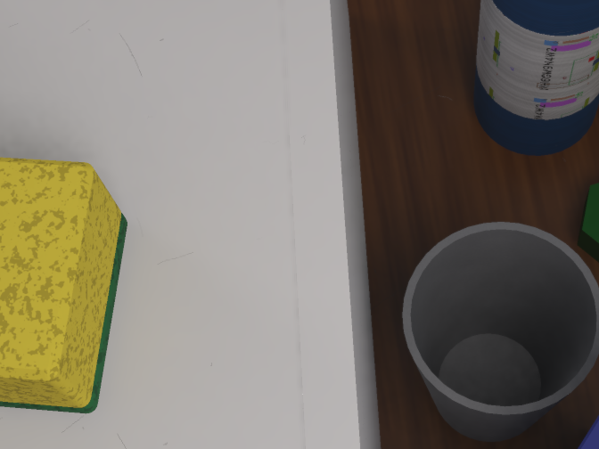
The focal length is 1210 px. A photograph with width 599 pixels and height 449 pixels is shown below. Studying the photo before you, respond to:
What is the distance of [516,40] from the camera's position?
1.608 ft

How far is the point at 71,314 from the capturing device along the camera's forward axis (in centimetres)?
28.9

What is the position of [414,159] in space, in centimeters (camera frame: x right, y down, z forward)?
(5.6, -3.1, 58.8)

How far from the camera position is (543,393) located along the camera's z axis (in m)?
0.528

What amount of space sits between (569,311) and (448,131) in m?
0.145

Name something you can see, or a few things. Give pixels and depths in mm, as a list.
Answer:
- cup (502, 326): 539 mm

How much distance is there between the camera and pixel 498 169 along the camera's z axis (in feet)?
1.909

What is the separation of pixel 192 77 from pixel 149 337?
7.7 cm

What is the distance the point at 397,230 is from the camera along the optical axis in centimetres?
57.6

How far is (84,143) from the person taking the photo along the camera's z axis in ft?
1.130

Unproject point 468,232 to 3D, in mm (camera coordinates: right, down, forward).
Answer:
(64, 3, 457)

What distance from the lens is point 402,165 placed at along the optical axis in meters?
0.588

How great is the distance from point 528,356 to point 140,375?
269 millimetres

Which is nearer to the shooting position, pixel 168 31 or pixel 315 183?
pixel 315 183

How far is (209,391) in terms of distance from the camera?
315mm

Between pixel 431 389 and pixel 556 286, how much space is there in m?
0.065
